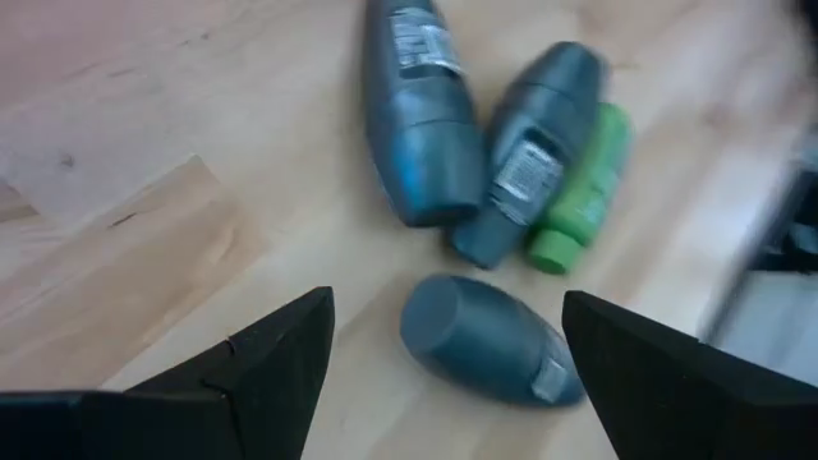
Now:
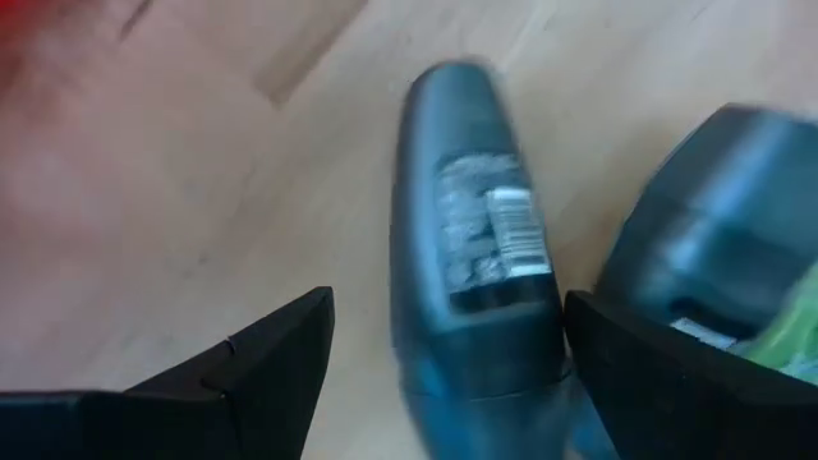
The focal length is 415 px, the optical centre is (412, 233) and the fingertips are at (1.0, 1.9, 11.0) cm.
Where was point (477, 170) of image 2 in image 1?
[416, 14]
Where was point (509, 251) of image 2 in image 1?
[435, 54]
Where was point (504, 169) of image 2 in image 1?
[431, 18]
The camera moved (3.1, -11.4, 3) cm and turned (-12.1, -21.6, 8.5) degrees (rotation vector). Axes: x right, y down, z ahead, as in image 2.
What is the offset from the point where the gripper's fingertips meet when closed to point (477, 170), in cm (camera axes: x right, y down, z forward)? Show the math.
In image 1: (416, 14)
Lens distortion: small
With the camera's turn undone = (416, 14) rotated by (12.1, 21.6, -8.5) degrees = (546, -147)
Parallax in y = -147 − 170 = -317 px
Pixels from centre = -147 − 233 = -380 px
Depth = (focal length × move down − pixels from centre × move ahead) ÷ parallax = (415 × (-11.4) − (-380) × 3) ÷ (-317) = (-4731 − (-1140)) ÷ (-317) = -3591 ÷ (-317) = 11.3 cm
Right of the camera = (x − centre x) × depth ÷ focal length = (477 − 412) × 11.3 ÷ 415 = 1.8 cm
Down from the camera = (y − centre y) × depth ÷ focal length = (170 − 233) × 11.3 ÷ 415 = -1.7 cm
Offset = (right, down, depth) − fingertips = (1.8, -1.7, 11.3) − (1.0, 1.9, 11.0) = (0.8, -3.6, 0.3) cm
Would the fingertips close on that exact spot? no
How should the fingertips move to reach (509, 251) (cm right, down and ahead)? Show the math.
In image 1: (435, 54)
Lens distortion: small
With the camera's turn undone = (435, 54) rotated by (12.1, 21.6, -8.5) degrees = (576, -102)
Parallax in y = -102 − 251 = -353 px
Pixels from centre = -102 − 233 = -335 px
Depth = (focal length × move down − pixels from centre × move ahead) ÷ parallax = (415 × (-11.4) − (-335) × 3) ÷ (-353) = (-4731 − (-1005)) ÷ (-353) = -3726 ÷ (-353) = 10.6 cm
Right of the camera = (x − centre x) × depth ÷ focal length = (509 − 412) × 10.6 ÷ 415 = 2.5 cm
Down from the camera = (y − centre y) × depth ÷ focal length = (251 − 233) × 10.6 ÷ 415 = 0.5 cm
Offset = (right, down, depth) − fingertips = (2.5, 0.5, 10.6) − (1.0, 1.9, 11.0) = (1.5, -1.4, -0.4) cm
Would the fingertips close on that exact spot? maybe
